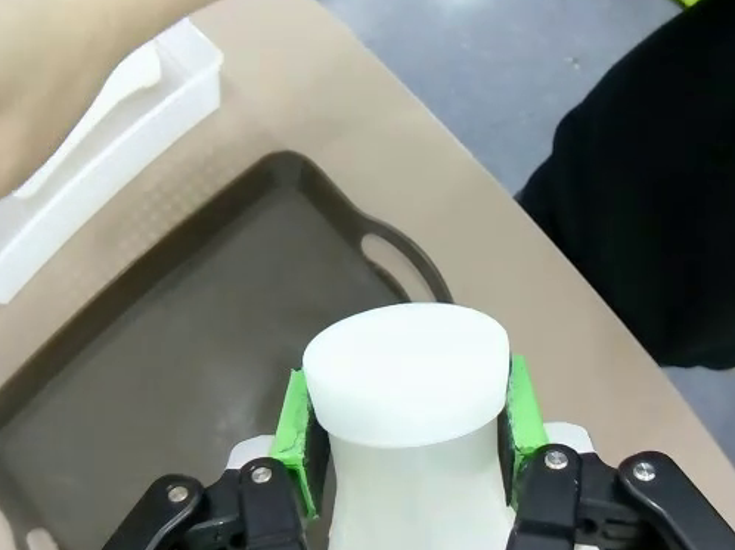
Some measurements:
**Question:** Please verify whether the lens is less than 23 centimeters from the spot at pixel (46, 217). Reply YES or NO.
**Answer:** NO.

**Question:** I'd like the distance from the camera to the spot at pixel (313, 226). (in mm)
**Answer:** Maybe 436 millimeters.

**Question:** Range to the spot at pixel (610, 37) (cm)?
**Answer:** The spot at pixel (610, 37) sits about 157.9 centimeters away.

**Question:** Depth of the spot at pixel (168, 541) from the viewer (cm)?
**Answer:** Approximately 9.0 centimeters.

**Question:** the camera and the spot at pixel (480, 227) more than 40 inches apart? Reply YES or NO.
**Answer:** NO.

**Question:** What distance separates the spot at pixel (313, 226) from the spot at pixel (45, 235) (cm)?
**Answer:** Roughly 22.4 centimeters in a straight line.

